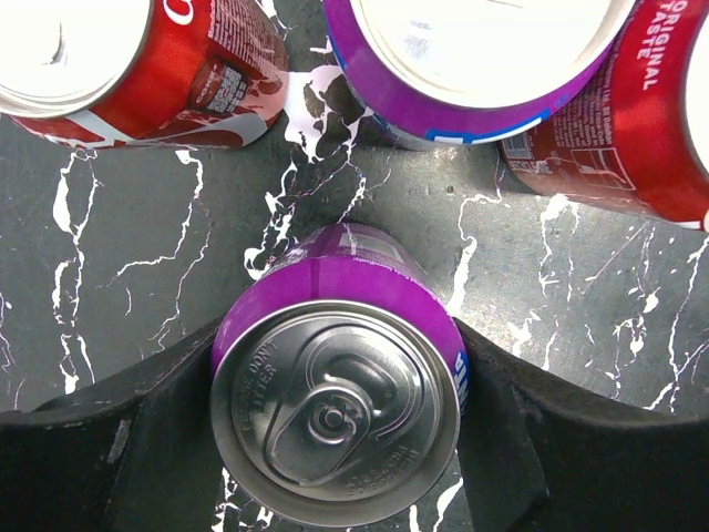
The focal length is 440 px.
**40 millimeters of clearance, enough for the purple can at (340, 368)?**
no

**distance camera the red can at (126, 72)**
86 millimeters

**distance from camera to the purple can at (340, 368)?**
92 millimeters

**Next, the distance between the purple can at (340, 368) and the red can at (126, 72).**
74 millimeters

